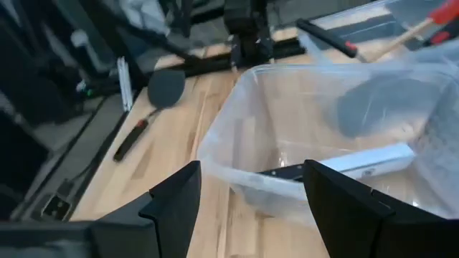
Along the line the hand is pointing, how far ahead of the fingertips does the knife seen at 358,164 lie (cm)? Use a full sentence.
Looking down the gripper's axis, the fingertips are behind the knife seen at 358,164 by 18.7 centimetres.
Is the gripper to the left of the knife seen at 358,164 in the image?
yep
